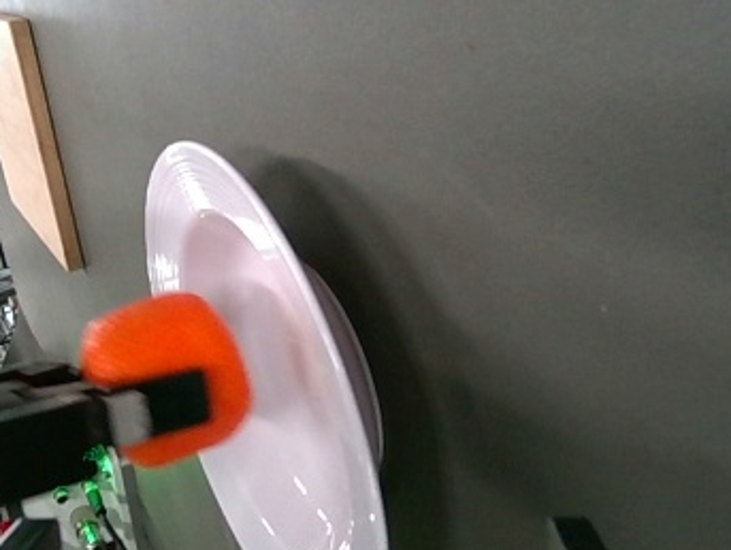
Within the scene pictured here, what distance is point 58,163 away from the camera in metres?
0.742

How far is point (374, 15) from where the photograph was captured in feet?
0.793

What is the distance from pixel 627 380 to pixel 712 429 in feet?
0.076

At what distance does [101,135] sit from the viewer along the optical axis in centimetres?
57.6

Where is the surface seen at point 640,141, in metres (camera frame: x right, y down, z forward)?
(0.057, -0.028, 0.171)

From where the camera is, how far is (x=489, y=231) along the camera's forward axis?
22.4cm

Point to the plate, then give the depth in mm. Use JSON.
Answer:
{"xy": [295, 487], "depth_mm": 374}

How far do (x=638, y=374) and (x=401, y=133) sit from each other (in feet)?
0.329

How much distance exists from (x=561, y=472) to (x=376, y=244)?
96 millimetres

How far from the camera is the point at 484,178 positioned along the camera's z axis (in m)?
0.219

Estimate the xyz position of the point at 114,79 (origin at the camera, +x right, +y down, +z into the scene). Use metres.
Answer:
(-0.156, -0.121, 0.503)

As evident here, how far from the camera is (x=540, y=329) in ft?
0.710

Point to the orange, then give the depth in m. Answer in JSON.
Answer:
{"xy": [158, 331], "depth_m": 0.324}

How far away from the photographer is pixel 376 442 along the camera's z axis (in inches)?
11.89

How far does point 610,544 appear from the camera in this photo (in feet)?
0.708

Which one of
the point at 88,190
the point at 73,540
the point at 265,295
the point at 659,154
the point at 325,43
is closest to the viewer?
the point at 659,154

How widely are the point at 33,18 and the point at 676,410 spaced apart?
64.9 cm

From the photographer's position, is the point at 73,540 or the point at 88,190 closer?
the point at 88,190

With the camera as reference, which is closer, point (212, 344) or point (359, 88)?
point (359, 88)
